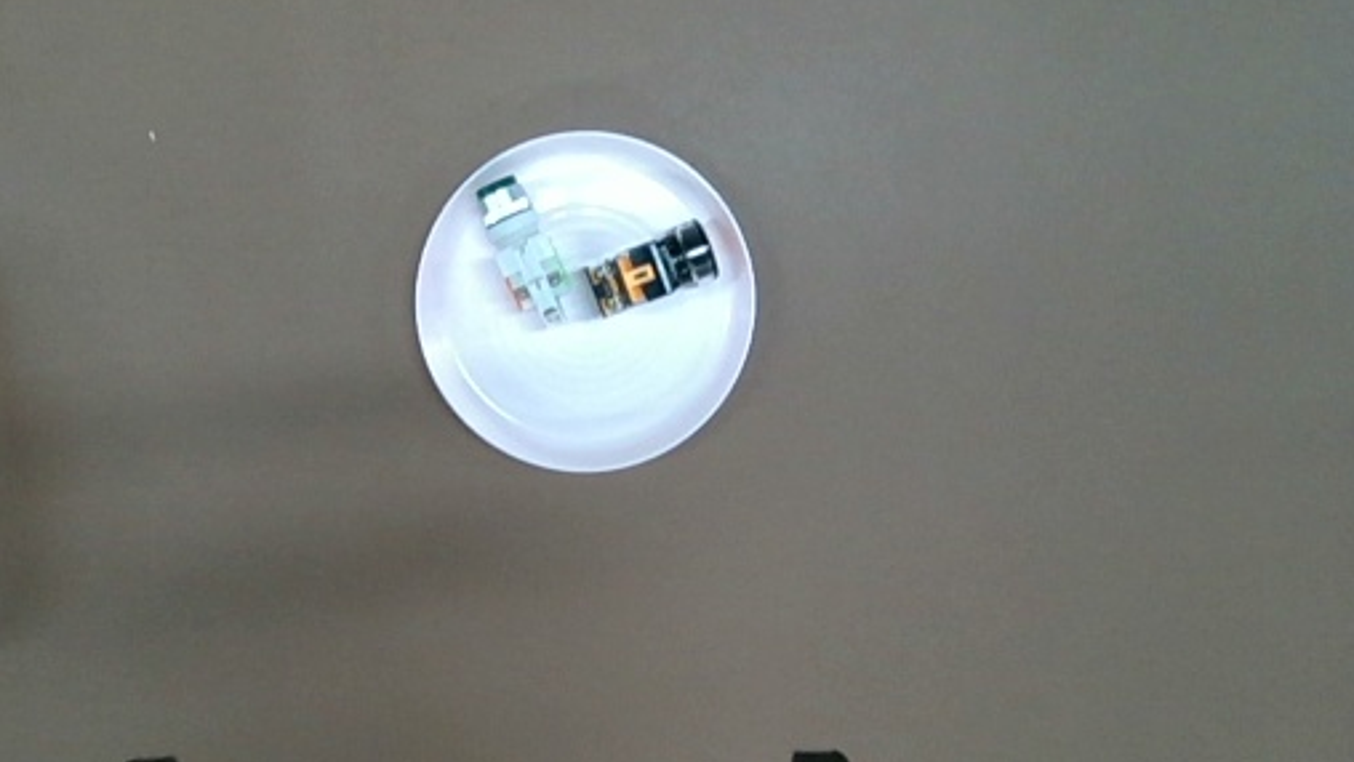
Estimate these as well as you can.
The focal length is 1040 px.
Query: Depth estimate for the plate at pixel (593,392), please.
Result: 582 millimetres
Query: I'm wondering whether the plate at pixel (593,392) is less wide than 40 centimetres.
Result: yes
